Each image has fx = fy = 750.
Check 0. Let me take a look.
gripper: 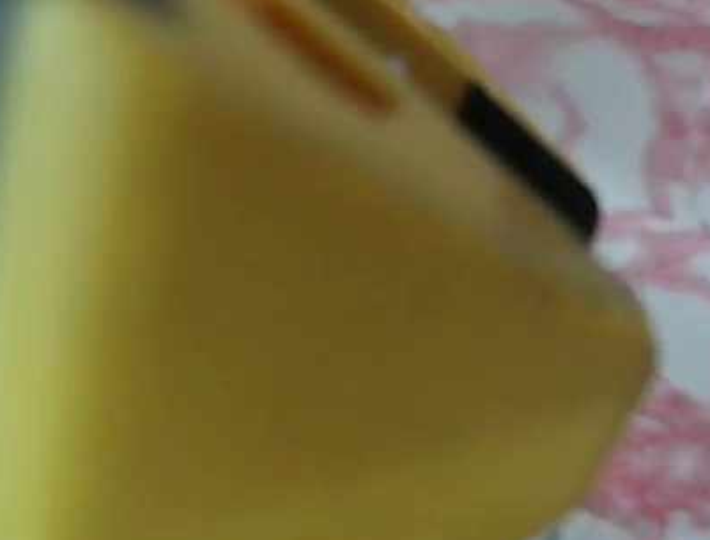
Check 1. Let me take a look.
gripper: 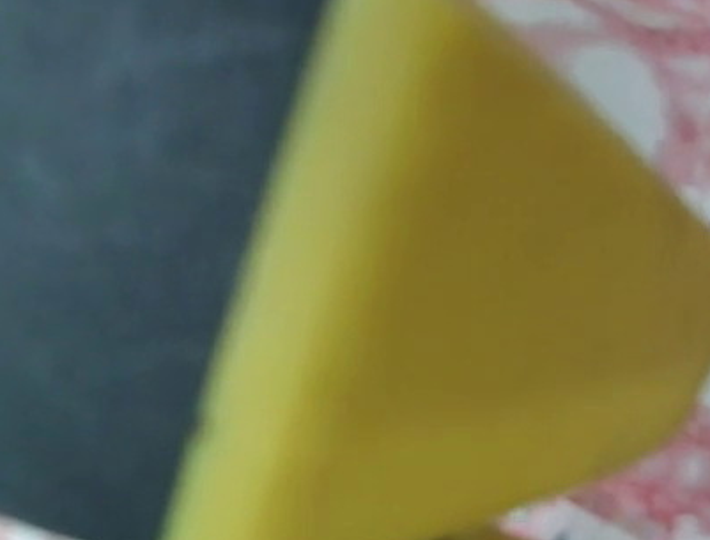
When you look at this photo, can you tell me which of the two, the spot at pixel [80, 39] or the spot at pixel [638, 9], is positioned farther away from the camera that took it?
spot at pixel [638, 9]

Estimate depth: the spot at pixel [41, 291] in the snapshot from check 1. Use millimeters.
32

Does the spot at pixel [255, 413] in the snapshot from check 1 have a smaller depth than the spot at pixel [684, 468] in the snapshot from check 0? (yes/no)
Yes

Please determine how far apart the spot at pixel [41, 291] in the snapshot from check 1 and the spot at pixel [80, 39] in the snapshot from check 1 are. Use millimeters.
12

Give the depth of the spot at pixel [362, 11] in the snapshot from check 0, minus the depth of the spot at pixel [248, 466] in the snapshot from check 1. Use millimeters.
51

